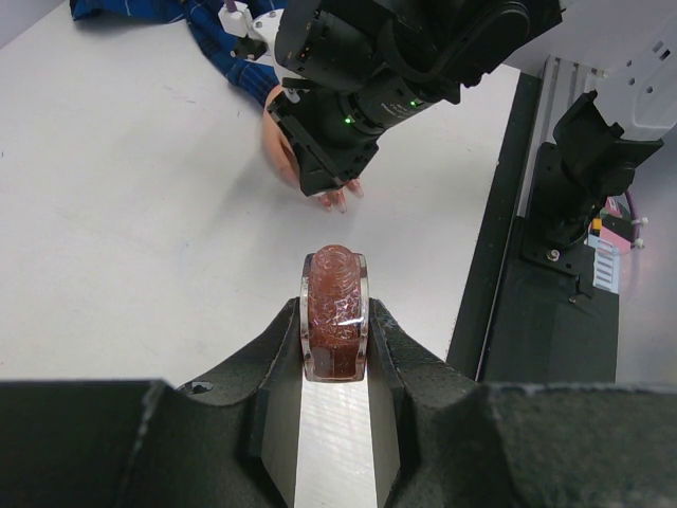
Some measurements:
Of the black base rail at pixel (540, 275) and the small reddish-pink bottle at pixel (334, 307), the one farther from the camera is the black base rail.
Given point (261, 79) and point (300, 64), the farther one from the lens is point (261, 79).
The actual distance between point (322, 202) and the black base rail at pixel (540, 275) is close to 10 in.
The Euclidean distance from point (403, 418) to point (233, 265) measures 16 in.
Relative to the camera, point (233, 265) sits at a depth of 18 in.
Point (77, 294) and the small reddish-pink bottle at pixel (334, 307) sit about 15 in from each other.
